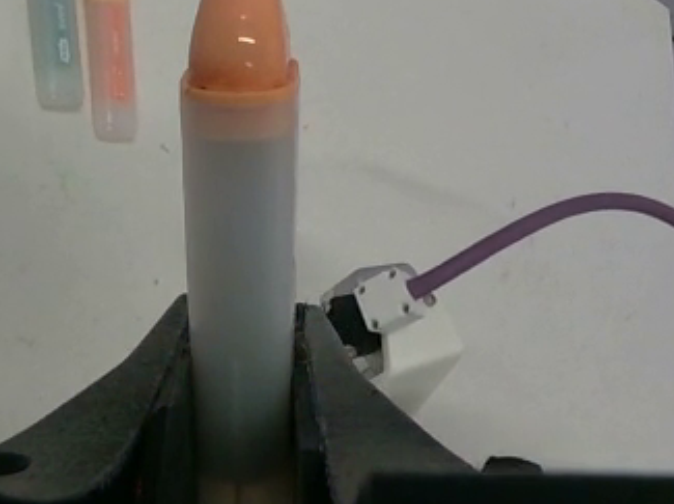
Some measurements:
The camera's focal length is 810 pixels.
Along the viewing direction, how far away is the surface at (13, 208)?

15.3 inches

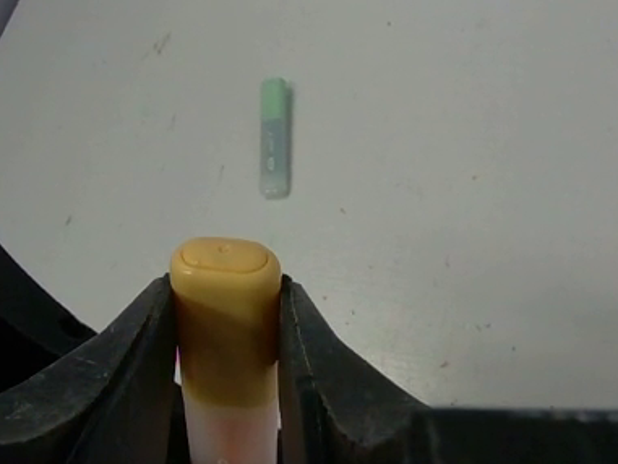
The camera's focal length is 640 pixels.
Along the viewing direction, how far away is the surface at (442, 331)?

18.8 inches

